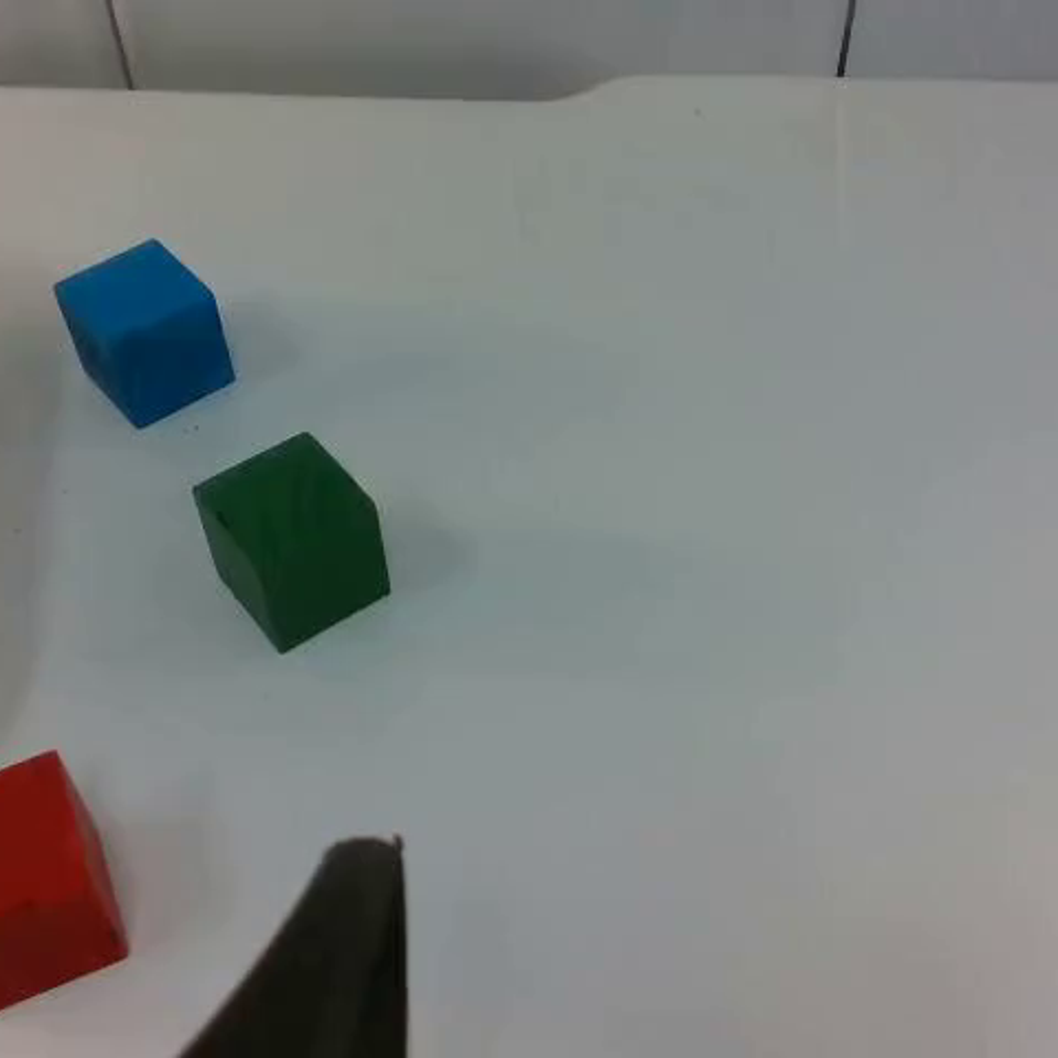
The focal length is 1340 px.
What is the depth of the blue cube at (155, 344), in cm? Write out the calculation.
Physical span ≈ 6.7 cm
Edge pixels: (112, 258), (185, 404)
Apparent span = sqrt((185 - 112)^2 + (404 - 258)^2) = 163 px
Depth = focal length * physical span / apparent span = 1340 * 6.7 / 163 = 55.1 cm
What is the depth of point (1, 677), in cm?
49.4
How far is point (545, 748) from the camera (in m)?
0.461
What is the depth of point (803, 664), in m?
0.478
